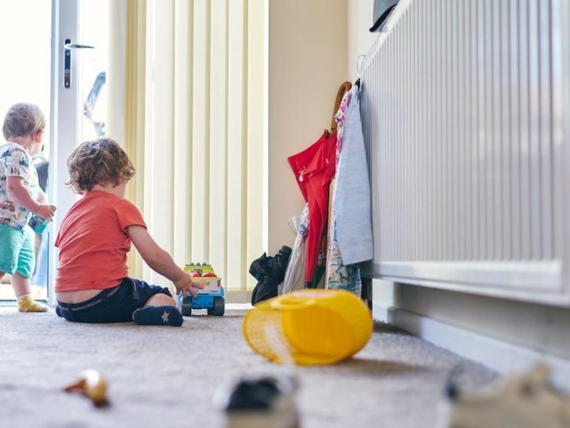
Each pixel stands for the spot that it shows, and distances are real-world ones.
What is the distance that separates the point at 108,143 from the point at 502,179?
1.79 metres

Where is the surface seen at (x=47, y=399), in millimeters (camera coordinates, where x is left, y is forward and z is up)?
(357, 1104, -279)

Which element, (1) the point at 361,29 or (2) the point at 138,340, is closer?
(2) the point at 138,340

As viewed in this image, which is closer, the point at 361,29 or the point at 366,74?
the point at 366,74

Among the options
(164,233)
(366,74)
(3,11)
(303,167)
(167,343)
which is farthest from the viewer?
(3,11)

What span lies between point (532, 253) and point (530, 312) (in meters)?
0.30

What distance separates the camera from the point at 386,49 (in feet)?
6.64

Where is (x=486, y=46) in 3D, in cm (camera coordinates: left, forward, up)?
(-35, 125, 29)

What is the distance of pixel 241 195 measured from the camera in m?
3.27

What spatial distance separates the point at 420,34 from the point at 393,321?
0.96m

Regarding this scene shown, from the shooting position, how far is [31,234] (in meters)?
3.16

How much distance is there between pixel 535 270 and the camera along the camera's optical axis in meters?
1.02

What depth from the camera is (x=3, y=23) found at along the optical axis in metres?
3.88

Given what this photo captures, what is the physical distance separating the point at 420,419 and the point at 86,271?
1.70 meters

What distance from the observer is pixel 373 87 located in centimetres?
222

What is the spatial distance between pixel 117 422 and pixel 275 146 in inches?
93.3

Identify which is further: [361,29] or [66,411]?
[361,29]

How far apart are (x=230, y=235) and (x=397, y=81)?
60.6 inches

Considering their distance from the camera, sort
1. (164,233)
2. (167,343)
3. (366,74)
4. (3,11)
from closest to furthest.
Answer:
(167,343) < (366,74) < (164,233) < (3,11)

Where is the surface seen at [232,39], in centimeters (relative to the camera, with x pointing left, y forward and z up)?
(24, 332, 79)

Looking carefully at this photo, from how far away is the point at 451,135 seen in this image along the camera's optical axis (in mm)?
1433

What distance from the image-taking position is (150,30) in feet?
10.9

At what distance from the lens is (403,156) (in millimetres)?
1824
